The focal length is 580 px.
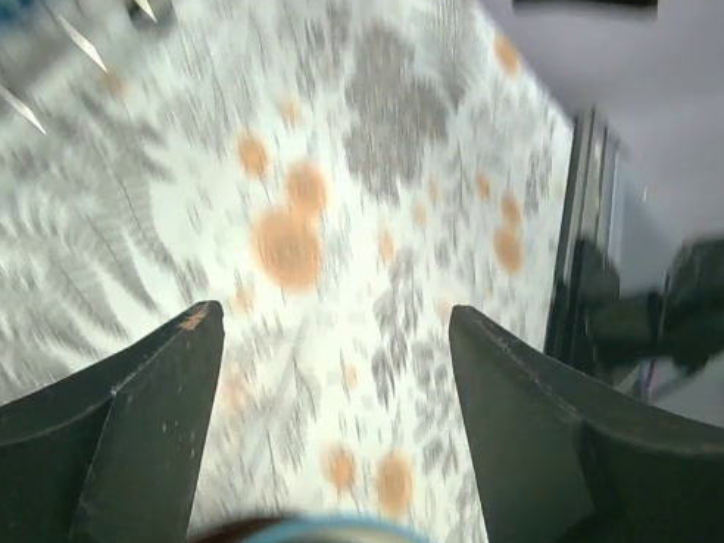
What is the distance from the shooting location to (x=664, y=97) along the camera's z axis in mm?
637

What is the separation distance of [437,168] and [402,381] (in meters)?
0.168

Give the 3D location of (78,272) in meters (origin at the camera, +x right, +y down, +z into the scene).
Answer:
(-0.118, 0.001, 0.235)

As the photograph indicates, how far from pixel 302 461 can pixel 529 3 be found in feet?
0.933

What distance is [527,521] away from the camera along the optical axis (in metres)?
0.092

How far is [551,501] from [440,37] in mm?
467

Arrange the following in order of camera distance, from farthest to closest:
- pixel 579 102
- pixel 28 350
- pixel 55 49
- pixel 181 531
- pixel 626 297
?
pixel 579 102, pixel 626 297, pixel 55 49, pixel 28 350, pixel 181 531

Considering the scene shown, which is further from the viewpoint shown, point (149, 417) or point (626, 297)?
point (626, 297)

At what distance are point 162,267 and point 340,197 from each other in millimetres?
128

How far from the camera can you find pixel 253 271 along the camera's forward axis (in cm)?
29.6

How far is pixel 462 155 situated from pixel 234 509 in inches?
12.44

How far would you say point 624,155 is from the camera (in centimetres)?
70.9

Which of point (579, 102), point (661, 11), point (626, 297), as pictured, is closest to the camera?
point (626, 297)

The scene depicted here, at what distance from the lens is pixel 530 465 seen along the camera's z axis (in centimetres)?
9.0

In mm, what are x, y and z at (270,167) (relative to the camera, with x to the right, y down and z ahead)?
(-52, -59, 321)

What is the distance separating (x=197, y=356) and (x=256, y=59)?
255 mm

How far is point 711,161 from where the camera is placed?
68.3cm

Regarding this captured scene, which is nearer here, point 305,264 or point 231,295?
point 231,295

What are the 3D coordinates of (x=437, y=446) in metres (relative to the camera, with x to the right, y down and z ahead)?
(0.046, 0.106, 0.357)

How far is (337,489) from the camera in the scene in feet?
0.977

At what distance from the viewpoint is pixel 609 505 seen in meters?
0.064

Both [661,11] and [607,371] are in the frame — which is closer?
[607,371]

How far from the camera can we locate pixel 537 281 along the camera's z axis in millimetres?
489
